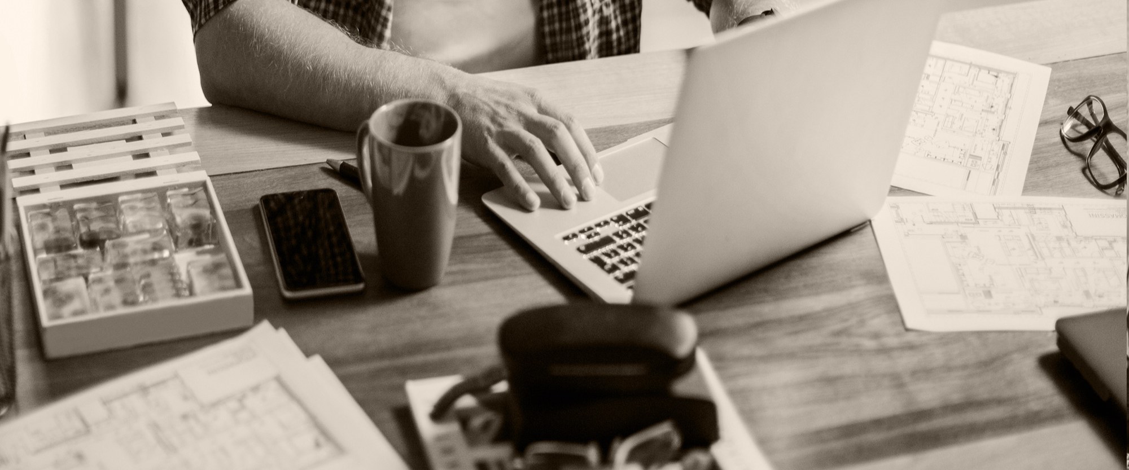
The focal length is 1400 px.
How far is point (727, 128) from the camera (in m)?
1.058
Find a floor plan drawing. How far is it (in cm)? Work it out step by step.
Position in the image: (971, 123)
Edge pixels: (930, 193), (1010, 58)
Apparent span = √((1010 − 930)² + (193 − 58)²) = 157 px
Real span ≈ 16.0 cm
Depth = focal length × real span / apparent span = 1400 × 16.0 / 157 = 142.7 cm
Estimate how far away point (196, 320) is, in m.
1.105
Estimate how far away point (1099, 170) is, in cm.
138.5
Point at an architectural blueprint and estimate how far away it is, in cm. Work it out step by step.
Position in the image: (1002, 260)
Edge pixels: (883, 260), (1124, 258)
Apparent span = √((1124 − 883)² + (260 − 258)²) = 241 px
Real span ≈ 21.6 cm
Depth = focal length × real span / apparent span = 1400 × 21.6 / 241 = 125.5 cm
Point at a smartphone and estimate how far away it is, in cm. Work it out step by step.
Position in the image: (310, 244)
Edge pixels: (283, 192), (336, 293)
Apparent span = √((336 − 283)² + (293 − 192)²) = 114 px
Real span ≈ 9.8 cm
Depth = focal length × real span / apparent span = 1400 × 9.8 / 114 = 120.4 cm
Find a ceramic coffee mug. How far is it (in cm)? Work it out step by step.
Position in the image: (411, 188)
Edge pixels: (408, 100), (415, 289)
Apparent span = √((415 − 408)² + (289 − 100)²) = 189 px
Real span ≈ 15.4 cm
Depth = focal length × real span / apparent span = 1400 × 15.4 / 189 = 114.1 cm
